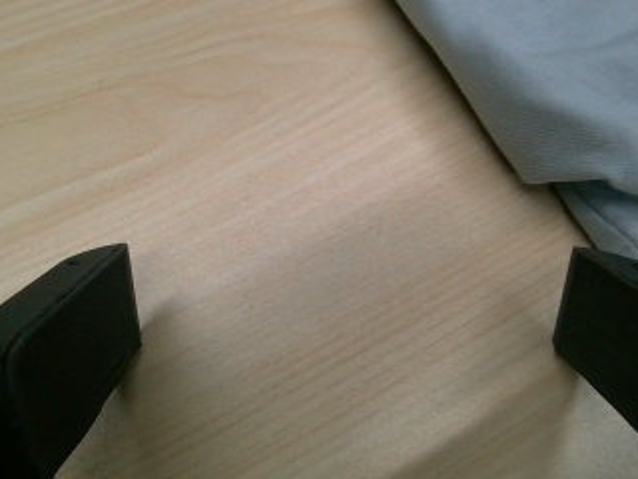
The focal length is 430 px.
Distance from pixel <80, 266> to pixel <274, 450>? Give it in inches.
Best guess: 2.0 inches.

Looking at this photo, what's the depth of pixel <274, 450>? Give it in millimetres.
Approximately 88 millimetres.

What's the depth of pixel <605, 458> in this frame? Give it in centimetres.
Close to 8.9 centimetres.

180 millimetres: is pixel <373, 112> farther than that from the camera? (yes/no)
No

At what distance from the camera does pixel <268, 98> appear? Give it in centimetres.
Looks like 12.8 centimetres.

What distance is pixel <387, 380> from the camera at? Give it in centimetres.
I'd say 9.5 centimetres.

